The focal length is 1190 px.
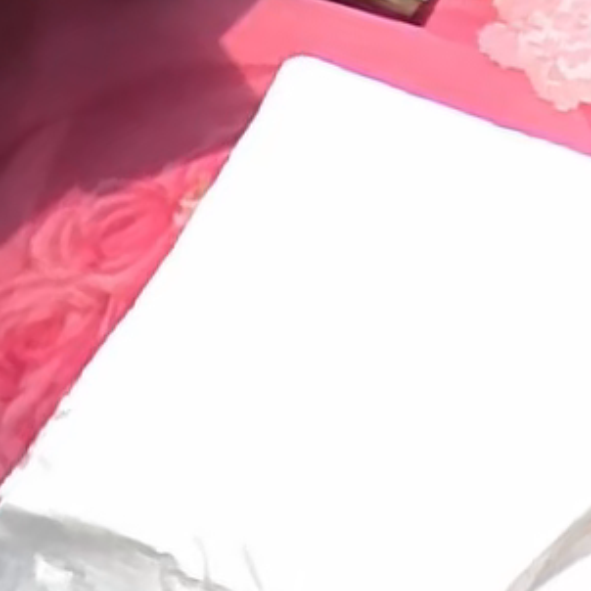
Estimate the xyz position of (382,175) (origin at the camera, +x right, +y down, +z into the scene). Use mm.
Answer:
(31, -43, 430)

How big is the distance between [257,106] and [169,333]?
10.1 centimetres

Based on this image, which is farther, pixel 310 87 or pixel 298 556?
pixel 310 87

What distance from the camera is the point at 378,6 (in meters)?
0.475

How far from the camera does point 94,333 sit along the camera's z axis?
40.6cm

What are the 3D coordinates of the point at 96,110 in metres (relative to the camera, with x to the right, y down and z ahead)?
(-0.072, -0.067, 0.455)

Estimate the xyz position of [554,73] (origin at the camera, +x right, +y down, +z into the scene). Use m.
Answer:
(0.099, -0.084, 0.454)

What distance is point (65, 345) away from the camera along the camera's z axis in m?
0.404

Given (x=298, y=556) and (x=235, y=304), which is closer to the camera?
(x=298, y=556)

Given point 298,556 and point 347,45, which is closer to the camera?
point 298,556

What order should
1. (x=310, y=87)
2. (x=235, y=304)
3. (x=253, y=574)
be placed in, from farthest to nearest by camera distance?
(x=310, y=87)
(x=235, y=304)
(x=253, y=574)

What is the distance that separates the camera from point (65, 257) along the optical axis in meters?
0.423

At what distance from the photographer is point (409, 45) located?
0.467m

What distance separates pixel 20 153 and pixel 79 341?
8.2cm

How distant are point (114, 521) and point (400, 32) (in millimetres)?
222

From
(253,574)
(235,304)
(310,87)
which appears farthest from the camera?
(310,87)

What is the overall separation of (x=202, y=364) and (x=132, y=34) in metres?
0.150

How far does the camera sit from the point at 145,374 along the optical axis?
395mm

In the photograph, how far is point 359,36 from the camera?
0.470 metres

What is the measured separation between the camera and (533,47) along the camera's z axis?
461 millimetres

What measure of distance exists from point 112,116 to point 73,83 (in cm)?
2.1

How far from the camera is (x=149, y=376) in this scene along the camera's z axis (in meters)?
0.395

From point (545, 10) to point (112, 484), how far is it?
0.250 m
